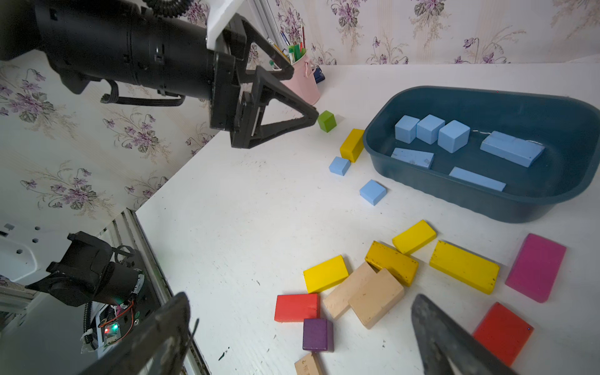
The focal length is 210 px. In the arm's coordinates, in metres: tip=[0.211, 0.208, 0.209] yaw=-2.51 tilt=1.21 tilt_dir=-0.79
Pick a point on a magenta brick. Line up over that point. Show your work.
Magenta brick: at (536, 268)
Spot straight below the gripper: (368, 354)
Gap right in the picture ≈ 0.186 m
Gap up in the picture ≈ 0.062 m
Picture right, in the arm's axes = (cos(yaw), sin(yaw)) = (cos(-2.51), sin(-2.51)) = (-0.807, -0.590)
Picture up, in the arm's axes = (-sin(yaw), cos(yaw)) = (0.590, -0.807)
Move = gap right * picture right + gap up * picture up = 0.186 * (-0.807, -0.590) + 0.062 * (0.590, -0.807) = (-0.114, -0.160) m
New position = tip + move = (0.211, 0.208) + (-0.114, -0.160) = (0.097, 0.048) m
Length of the move = sqrt((-0.114)^2 + (-0.160)^2) = 0.196 m
Lined up before the move (within 0.02 m)? 0.196 >= 0.02, so no
